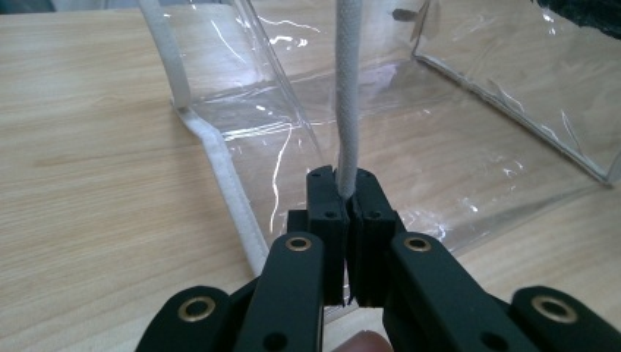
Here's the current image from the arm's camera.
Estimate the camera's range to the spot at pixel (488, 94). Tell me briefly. The camera is separated from the spot at pixel (488, 94) by 30.1 cm.
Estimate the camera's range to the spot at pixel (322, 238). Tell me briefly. The camera is separated from the spot at pixel (322, 238) by 8.2 cm.
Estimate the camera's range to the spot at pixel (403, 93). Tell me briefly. The camera is separated from the spot at pixel (403, 93) by 28.7 cm.
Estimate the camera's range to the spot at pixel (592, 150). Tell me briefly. The camera is separated from the spot at pixel (592, 150) by 25.6 cm.
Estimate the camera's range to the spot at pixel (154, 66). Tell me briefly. The camera is separated from the spot at pixel (154, 66) by 27.9 cm.
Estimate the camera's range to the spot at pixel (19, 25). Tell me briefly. The camera is separated from the spot at pixel (19, 25) by 30.9 cm.
